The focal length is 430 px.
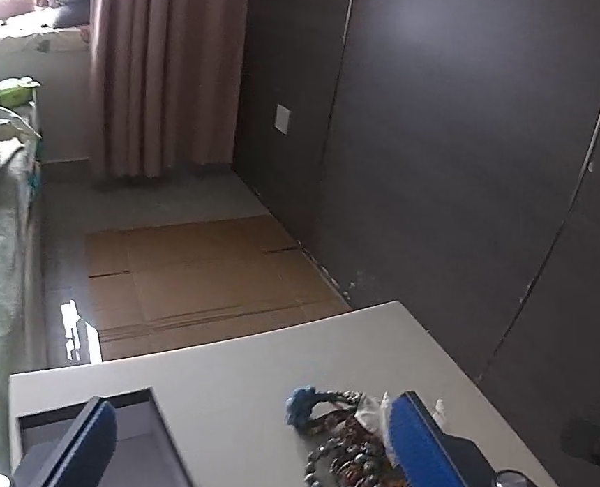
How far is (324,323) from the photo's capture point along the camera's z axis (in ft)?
1.54

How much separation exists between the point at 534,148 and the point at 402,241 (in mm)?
423

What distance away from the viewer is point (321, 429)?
0.35m

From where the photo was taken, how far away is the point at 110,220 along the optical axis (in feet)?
4.65

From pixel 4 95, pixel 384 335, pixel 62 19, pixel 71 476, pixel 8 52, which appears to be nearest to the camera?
pixel 71 476

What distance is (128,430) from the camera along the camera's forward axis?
0.951ft

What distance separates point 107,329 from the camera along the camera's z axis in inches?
38.88

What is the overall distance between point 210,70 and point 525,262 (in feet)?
4.41

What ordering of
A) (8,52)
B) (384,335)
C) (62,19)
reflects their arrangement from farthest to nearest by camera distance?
(62,19)
(8,52)
(384,335)

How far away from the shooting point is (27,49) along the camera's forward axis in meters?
1.26

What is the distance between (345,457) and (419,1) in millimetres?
932

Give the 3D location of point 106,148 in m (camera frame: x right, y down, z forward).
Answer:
(-0.752, -0.388, 1.541)

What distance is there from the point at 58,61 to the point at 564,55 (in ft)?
5.25

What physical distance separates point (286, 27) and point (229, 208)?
715mm

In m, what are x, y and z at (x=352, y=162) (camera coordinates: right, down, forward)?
(0.146, -0.223, 1.155)

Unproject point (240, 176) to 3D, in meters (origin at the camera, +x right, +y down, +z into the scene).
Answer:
(-0.257, -0.293, 1.851)

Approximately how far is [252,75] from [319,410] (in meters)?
1.51

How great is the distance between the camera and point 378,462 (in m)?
0.29

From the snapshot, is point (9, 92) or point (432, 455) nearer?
point (432, 455)

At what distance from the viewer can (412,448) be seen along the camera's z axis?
0.10 metres

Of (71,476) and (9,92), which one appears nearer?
(71,476)

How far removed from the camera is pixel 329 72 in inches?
46.74

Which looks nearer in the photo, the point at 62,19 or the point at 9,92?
the point at 9,92
